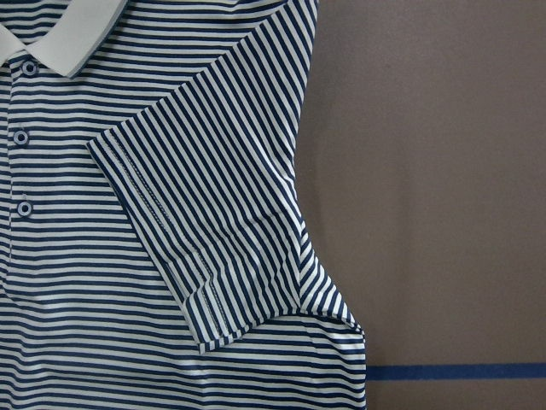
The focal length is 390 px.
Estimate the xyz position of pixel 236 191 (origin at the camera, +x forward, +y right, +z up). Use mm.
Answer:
(263, -25, 8)

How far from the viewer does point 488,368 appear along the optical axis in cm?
25.3

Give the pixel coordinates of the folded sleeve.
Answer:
[213,197]

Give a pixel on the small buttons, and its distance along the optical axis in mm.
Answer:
[24,137], 280 mm

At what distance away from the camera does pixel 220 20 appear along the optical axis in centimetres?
27.3

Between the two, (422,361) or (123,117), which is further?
(123,117)

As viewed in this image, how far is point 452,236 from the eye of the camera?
258 mm

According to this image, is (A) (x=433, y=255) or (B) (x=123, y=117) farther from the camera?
(B) (x=123, y=117)

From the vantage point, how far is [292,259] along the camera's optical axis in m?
0.254

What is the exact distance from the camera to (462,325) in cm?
25.5

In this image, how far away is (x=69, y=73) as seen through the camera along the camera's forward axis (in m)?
0.272

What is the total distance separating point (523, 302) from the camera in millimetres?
252

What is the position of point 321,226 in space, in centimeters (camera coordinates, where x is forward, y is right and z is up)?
(26.6, 3.2, -1.6)

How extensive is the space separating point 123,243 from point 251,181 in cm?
9.8

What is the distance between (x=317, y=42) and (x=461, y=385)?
246mm

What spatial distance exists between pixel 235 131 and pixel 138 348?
0.158m

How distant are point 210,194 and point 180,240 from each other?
0.122 ft

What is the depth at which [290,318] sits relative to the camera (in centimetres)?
25.7
